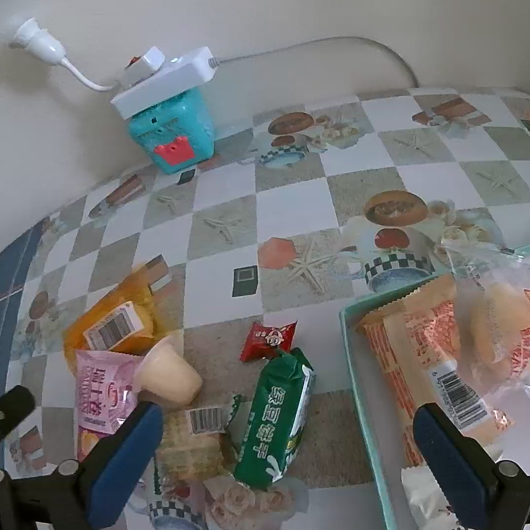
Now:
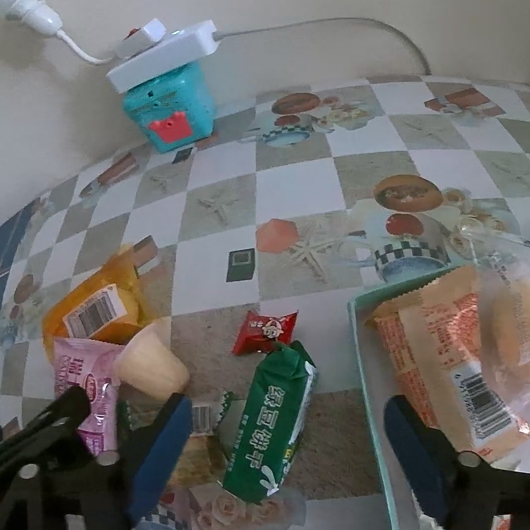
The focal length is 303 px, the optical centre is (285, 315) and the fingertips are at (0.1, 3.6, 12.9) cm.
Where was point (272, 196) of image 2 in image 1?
[271, 215]
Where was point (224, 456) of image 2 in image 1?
[234, 450]
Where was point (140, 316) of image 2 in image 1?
[155, 329]
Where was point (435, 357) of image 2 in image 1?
[414, 358]
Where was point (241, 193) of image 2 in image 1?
[243, 214]
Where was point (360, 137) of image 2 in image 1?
[351, 155]
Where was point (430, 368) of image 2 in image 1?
[411, 368]
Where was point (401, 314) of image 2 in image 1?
[385, 321]
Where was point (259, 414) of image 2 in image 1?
[264, 411]
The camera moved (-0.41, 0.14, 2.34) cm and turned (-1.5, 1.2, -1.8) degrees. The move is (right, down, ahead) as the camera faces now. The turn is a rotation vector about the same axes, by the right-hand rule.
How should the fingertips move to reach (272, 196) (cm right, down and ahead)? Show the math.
Same point in image 1: (271, 215)
Lens distortion: too large to triangulate
Depth ≈ 22.5 cm
Right of the camera ≈ -1.0 cm
Down from the camera ≈ -9.4 cm
From the fingertips = (right, down, depth) − fingertips = (-1.0, -9.4, 22.5) − (0.1, 3.6, 12.9) = (-1.1, -13.0, 9.6) cm
Between the fingers? no
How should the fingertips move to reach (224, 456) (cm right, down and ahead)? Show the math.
Same point in image 1: (234, 450)
Lens distortion: significant, but it mostly cancels in the depth
With the camera's turn undone = (234, 450) rotated by (1.5, -1.2, 1.8) degrees = (224, 439)
Parallax in y = 439 − 456 = -17 px
Pixels from centre = 439 − 315 = 124 px
Depth = (focal length × move down − pixels from centre × move ahead) / parallax = (303 × 0.14 − 124 × 2.34) / (-17) = (42.42 − 290.16) / (-17) = -247.74 / (-17) = 14.6 cm
Right of the camera ≈ -3.2 cm
Down from the camera ≈ 7.5 cm
From the fingertips = (right, down, depth) − fingertips = (-3.2, 7.5, 14.6) − (0.1, 3.6, 12.9) = (-3.3, 3.9, 1.7) cm
Between the fingers? no
